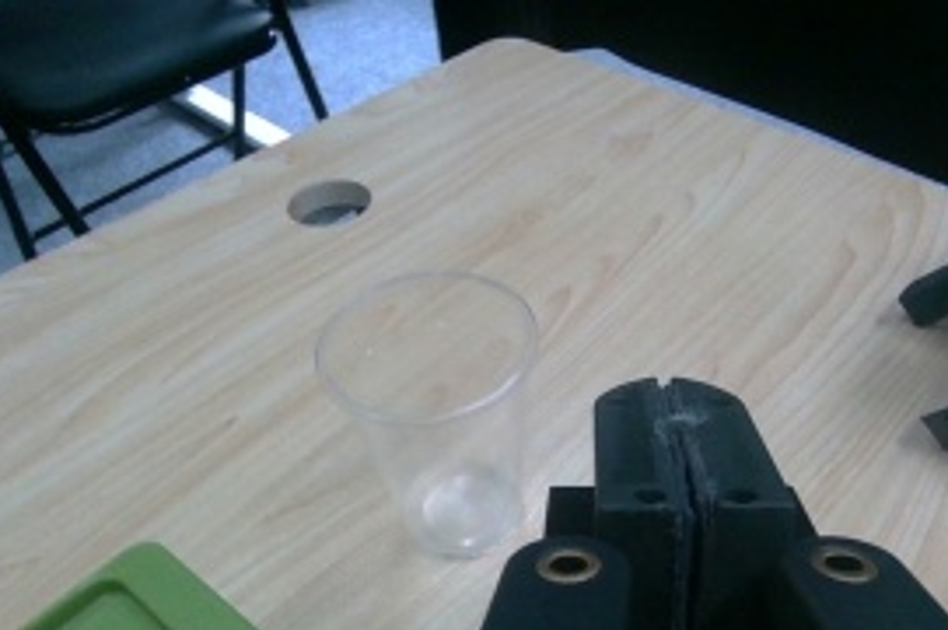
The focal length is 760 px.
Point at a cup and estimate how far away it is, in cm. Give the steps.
Position in the image: (428, 344)
Edge pixels: (389, 280), (524, 514)
Span in the image = √((524 − 389)² + (514 − 280)²) = 270 px
Actual span ≈ 10.2 cm
Depth = focal length × actual span ÷ span in the image = 760 × 10.2 ÷ 270 = 28.7 cm
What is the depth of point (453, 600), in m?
0.288
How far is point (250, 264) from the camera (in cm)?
42.3
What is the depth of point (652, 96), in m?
0.549
